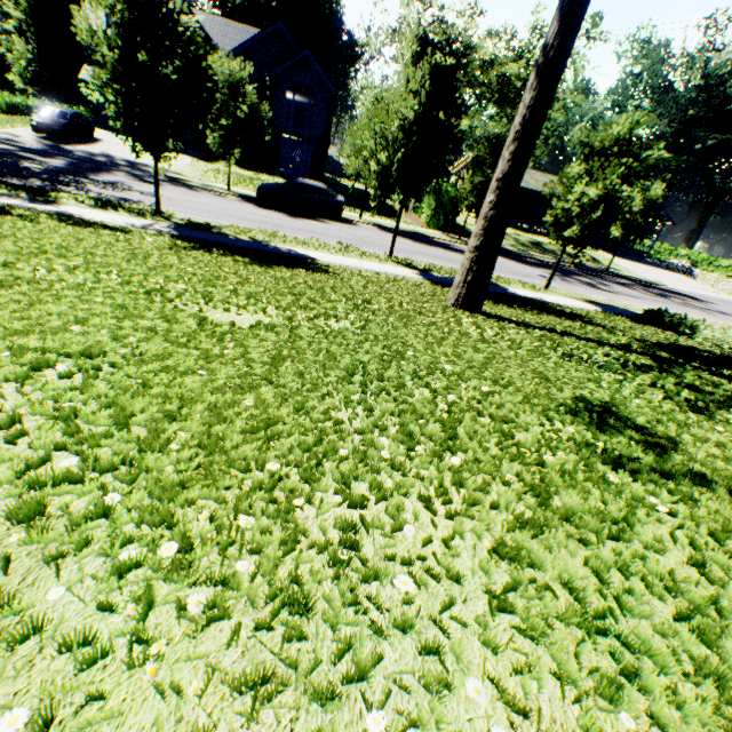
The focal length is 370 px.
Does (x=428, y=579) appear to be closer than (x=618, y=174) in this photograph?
Yes

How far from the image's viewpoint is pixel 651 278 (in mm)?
32312

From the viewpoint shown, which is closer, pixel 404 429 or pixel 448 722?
pixel 448 722

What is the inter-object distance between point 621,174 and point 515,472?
14.3m

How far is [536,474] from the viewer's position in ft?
8.70

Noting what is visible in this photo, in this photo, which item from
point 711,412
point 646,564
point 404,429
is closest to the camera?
point 646,564

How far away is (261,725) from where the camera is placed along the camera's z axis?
1.16 meters

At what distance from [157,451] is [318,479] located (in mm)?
943

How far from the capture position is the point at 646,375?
5.77m

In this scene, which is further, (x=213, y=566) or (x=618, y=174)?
(x=618, y=174)

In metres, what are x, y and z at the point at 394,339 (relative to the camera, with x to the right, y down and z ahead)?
(0.39, -0.37, 5.11)

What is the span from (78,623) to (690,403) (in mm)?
6437

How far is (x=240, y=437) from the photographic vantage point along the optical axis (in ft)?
7.77

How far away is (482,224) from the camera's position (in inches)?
309

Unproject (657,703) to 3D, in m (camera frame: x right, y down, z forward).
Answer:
(1.12, 1.30, 1.41)

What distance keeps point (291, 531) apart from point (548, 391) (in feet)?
11.5

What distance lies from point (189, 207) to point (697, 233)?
10233 centimetres

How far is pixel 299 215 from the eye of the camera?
19.8m

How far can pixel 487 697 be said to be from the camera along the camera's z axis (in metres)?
1.36

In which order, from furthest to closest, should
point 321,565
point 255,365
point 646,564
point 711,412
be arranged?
point 711,412
point 255,365
point 646,564
point 321,565

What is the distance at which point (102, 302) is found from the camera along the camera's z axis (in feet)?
13.4

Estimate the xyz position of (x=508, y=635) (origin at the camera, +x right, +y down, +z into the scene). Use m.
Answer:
(0.62, 1.17, 1.58)

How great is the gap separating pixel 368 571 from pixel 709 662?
1551 mm
